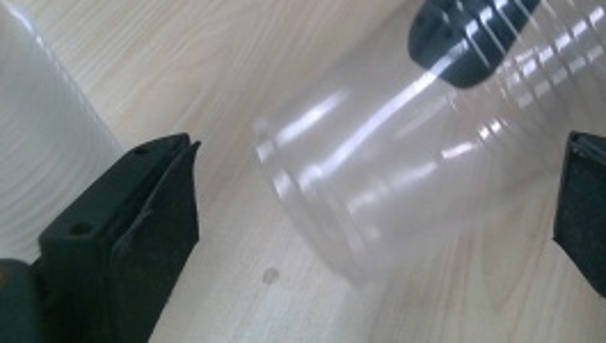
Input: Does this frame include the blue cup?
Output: nope
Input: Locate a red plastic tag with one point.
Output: no red plastic tag visible
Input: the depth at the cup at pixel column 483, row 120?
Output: 120 millimetres
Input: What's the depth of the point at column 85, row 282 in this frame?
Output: 68 millimetres
